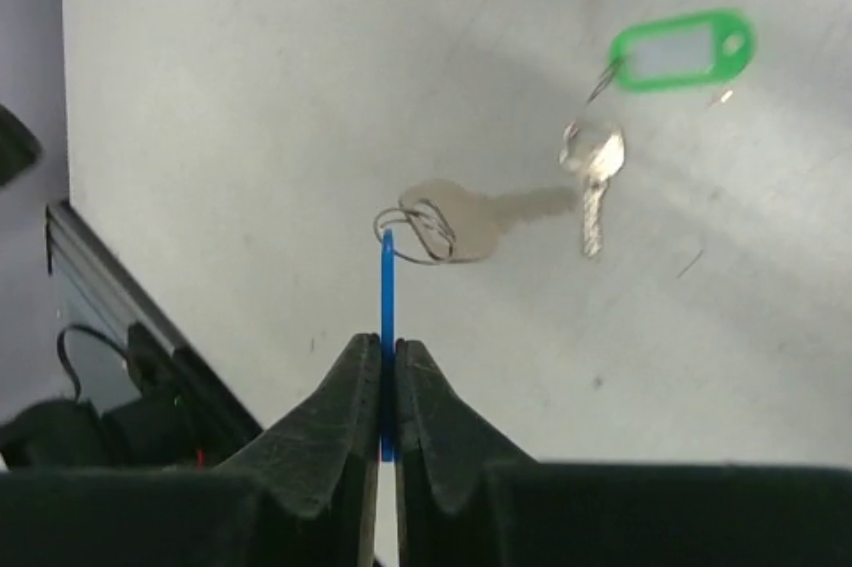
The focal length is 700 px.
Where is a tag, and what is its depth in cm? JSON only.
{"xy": [699, 49], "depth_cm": 22.6}
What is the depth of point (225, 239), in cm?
48.2
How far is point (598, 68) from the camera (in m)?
0.254
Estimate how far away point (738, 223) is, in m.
0.233
